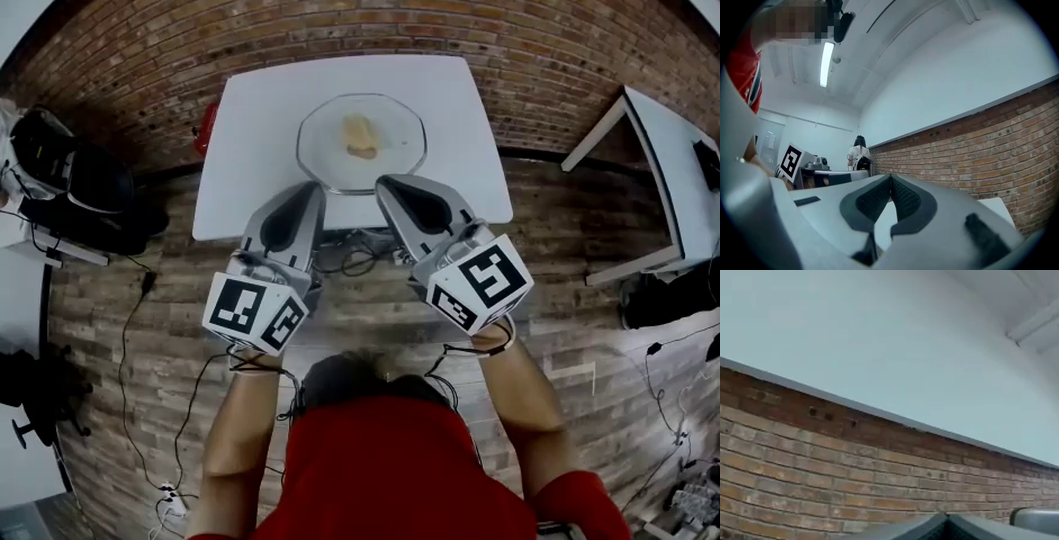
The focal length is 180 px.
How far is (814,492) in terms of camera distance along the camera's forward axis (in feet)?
2.46

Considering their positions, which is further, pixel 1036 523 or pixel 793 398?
pixel 793 398

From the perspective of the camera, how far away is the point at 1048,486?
4.499 feet

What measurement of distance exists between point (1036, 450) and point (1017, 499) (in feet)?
1.63

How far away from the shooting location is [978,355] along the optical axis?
1.34 m

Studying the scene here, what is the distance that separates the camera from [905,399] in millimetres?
924

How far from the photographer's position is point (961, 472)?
1.04 m

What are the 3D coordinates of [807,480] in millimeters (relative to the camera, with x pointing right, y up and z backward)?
(-365, -311, -758)

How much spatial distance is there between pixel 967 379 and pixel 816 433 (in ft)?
3.17

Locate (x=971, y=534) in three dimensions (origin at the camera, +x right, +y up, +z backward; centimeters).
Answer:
(3.8, -6.7, -7.3)

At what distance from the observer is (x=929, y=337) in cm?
117.0

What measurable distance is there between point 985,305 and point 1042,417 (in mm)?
1455

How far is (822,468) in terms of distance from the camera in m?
0.80

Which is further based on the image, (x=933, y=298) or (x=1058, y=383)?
(x=1058, y=383)

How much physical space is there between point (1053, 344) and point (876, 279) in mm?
2523

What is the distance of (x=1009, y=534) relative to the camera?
0.06 m

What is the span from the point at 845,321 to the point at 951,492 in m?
1.13

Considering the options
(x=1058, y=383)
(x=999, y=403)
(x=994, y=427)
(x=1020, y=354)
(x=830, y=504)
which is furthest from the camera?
(x=1058, y=383)

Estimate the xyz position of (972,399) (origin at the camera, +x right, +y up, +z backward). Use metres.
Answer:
(0.544, 0.045, -1.125)

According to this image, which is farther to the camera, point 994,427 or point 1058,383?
point 1058,383

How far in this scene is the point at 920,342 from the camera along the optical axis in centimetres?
112.0

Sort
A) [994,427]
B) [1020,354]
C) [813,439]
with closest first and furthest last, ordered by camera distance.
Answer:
[813,439]
[994,427]
[1020,354]

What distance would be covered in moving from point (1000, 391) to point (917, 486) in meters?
1.02
